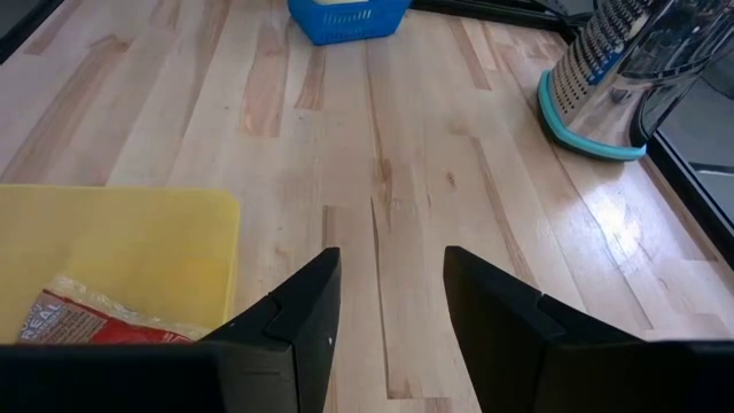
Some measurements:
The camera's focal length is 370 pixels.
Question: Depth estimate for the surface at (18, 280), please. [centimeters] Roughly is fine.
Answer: Around 24 centimeters

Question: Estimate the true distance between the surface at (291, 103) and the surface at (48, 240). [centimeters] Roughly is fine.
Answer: Around 24 centimeters

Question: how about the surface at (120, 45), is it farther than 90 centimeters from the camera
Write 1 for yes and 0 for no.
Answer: 0

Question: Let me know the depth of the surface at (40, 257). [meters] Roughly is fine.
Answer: Around 0.26 meters

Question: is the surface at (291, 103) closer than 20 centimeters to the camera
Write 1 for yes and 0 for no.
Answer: 0

